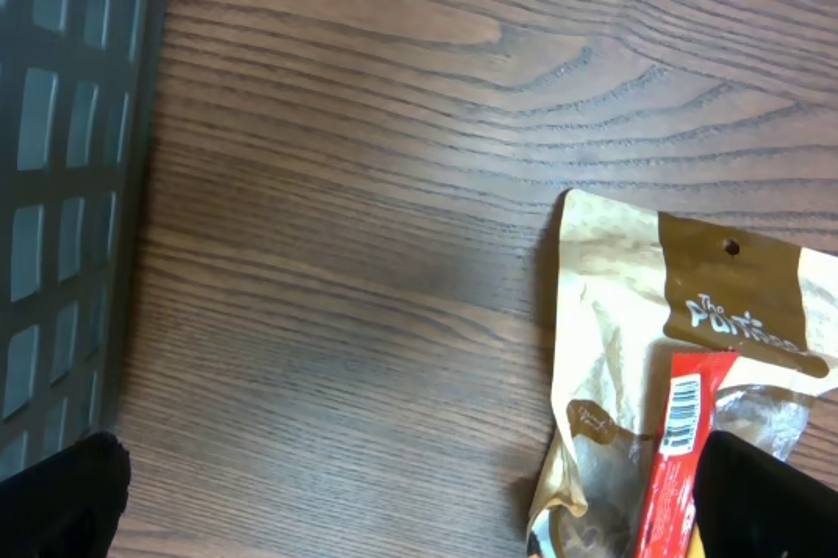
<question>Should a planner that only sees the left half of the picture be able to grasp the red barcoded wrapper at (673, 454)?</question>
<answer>no</answer>
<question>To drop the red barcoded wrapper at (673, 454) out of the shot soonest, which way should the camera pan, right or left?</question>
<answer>left</answer>
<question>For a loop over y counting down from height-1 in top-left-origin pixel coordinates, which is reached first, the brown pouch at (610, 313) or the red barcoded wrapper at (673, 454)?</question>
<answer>the red barcoded wrapper</answer>
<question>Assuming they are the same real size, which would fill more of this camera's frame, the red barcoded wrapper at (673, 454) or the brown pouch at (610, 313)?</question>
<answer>the red barcoded wrapper</answer>
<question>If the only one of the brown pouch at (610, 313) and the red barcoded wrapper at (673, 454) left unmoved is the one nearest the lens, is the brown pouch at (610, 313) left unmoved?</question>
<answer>no</answer>
